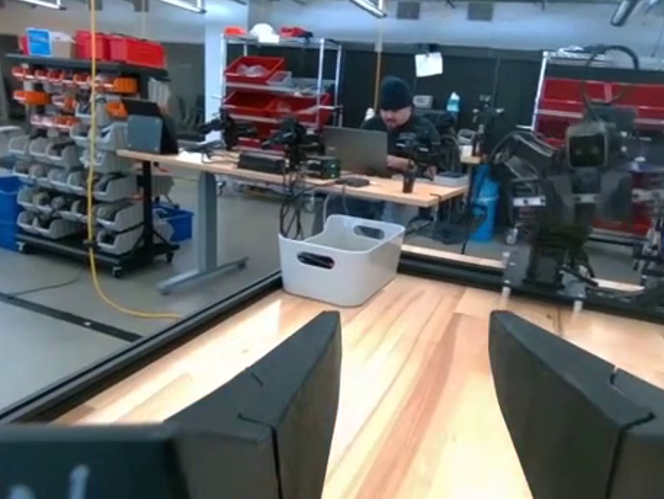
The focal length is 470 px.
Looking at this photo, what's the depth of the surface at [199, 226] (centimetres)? 299 cm
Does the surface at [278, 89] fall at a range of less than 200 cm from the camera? Nope
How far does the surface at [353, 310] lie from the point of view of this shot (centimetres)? 63 cm
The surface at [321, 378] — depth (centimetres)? 8 cm
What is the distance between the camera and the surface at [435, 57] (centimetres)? 432 cm
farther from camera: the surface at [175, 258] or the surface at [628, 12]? The surface at [628, 12]
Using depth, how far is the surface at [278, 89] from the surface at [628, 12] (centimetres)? 320 cm
